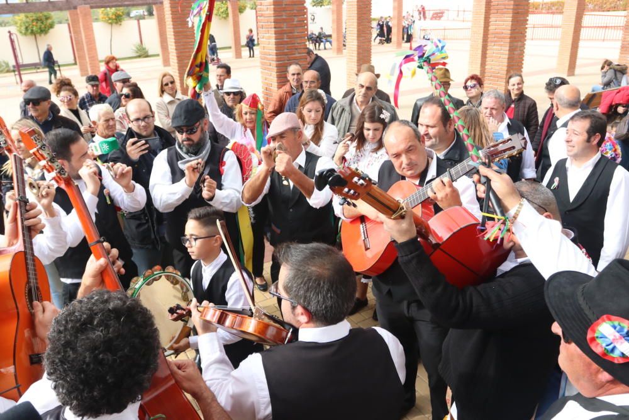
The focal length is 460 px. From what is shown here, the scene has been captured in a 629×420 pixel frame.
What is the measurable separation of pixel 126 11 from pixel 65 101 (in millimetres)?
40448

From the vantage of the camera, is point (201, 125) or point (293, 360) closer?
point (293, 360)

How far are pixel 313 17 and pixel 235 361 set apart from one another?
41.5 metres

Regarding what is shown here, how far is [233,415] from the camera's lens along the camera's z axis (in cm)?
183

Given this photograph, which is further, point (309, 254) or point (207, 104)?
point (207, 104)

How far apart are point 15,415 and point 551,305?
1807 millimetres

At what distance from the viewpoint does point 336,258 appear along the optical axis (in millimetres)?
2076

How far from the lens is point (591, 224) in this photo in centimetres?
378

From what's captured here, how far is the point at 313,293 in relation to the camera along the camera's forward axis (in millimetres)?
1959

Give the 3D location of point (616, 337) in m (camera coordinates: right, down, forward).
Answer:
(0.88, 0.37, 1.32)

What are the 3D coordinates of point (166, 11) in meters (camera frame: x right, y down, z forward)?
(-3.87, -5.20, 11.97)

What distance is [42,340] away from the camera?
2.08 metres

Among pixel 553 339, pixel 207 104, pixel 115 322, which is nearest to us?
pixel 115 322

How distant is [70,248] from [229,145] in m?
1.96

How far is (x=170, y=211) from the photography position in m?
4.15

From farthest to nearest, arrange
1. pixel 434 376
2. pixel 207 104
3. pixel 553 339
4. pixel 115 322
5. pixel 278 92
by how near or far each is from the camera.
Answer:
pixel 278 92, pixel 207 104, pixel 434 376, pixel 553 339, pixel 115 322

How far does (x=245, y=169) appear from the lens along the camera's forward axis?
466cm

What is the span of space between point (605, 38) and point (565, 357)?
1463 inches

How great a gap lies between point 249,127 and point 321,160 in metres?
2.28

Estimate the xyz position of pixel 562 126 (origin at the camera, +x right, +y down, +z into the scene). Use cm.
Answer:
(276, -92, 507)

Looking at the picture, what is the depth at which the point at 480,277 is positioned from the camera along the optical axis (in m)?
2.42

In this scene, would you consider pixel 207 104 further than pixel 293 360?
Yes

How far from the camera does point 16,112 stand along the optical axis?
15711mm
